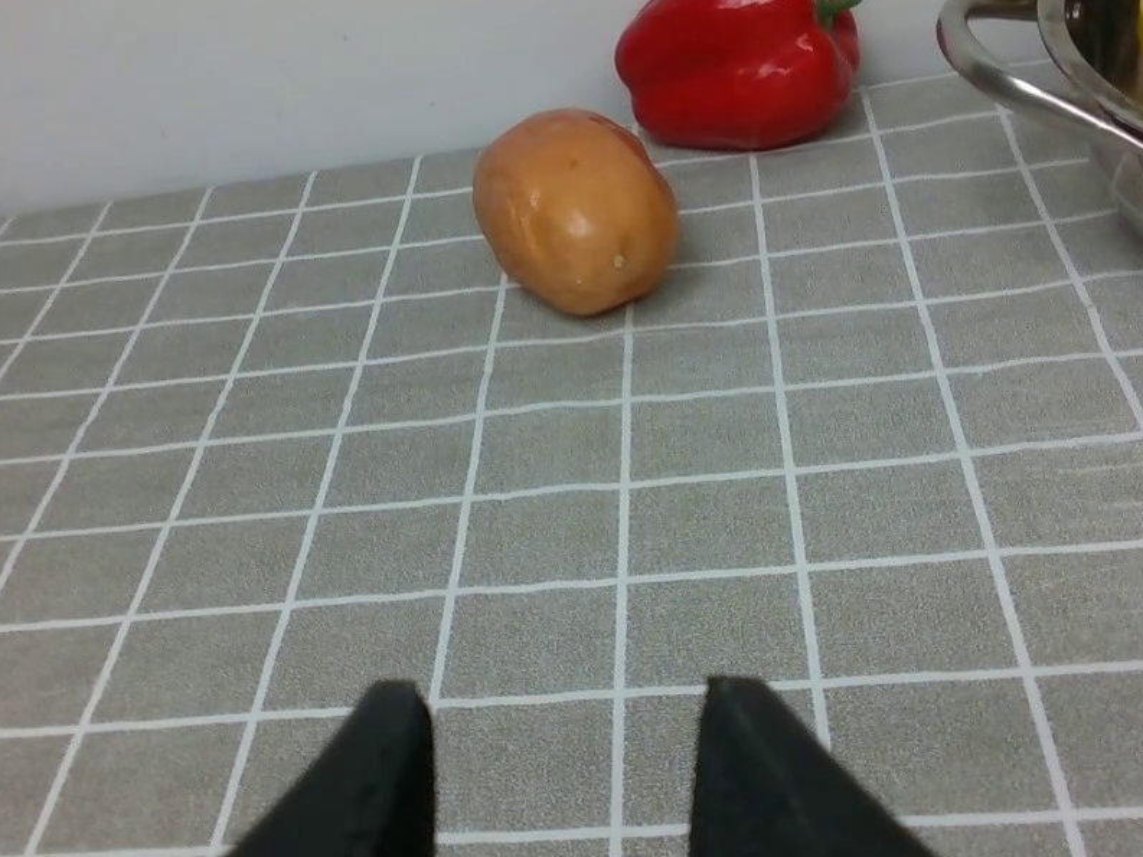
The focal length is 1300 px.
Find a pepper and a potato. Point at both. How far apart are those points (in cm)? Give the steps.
Pepper: at (740, 43), depth ~ 47.2 cm
Potato: at (575, 211), depth ~ 40.5 cm
Offset in the image plane ~ 9.5 cm
Depth offset = 47.2 - 40.5 = 6.7 cm
Distance = sqrt(offset in the image plane**2 + depth offset**2) = sqrt(9.5**2 + 6.7**2) = 11.6 cm
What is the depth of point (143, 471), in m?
0.420
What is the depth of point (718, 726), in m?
0.105
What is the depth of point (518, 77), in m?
0.539
